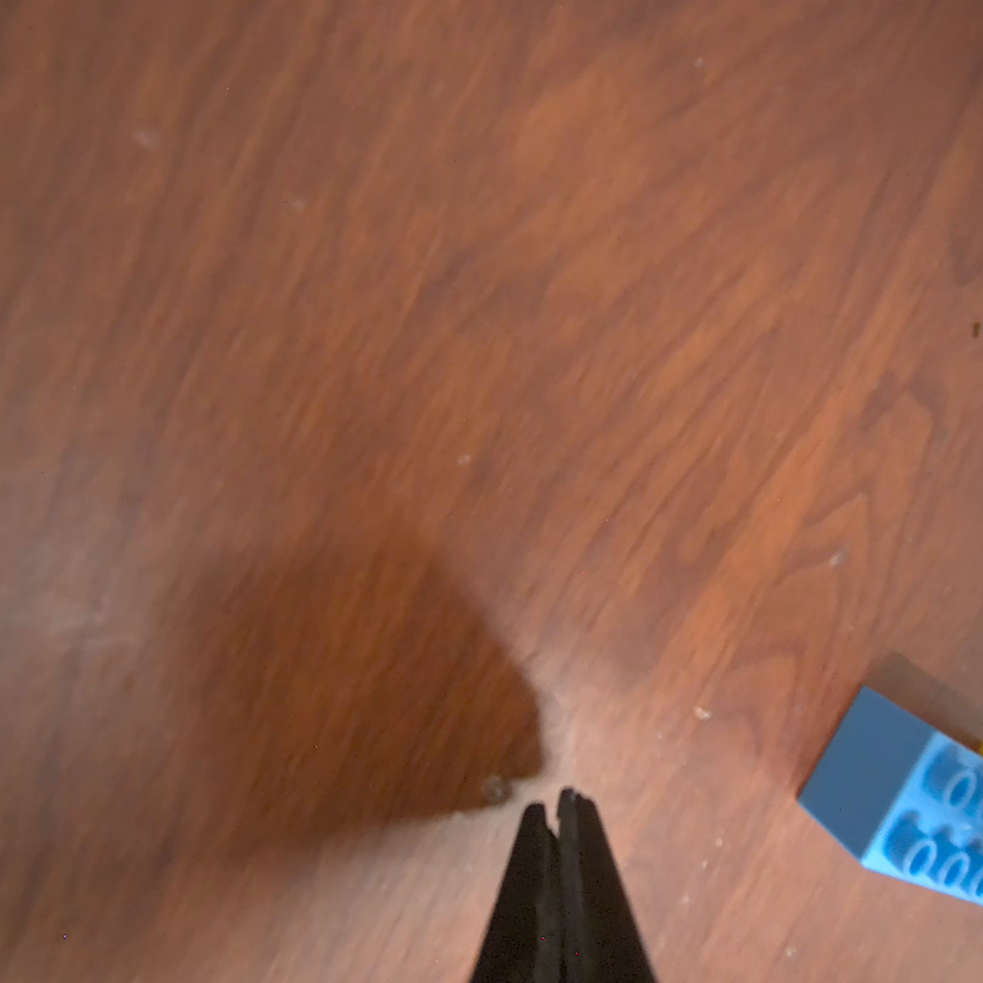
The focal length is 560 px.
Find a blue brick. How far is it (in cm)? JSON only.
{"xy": [934, 819], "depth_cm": 12.4}
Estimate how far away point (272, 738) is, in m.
0.079
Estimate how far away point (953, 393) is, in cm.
11.9
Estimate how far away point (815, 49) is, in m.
0.087
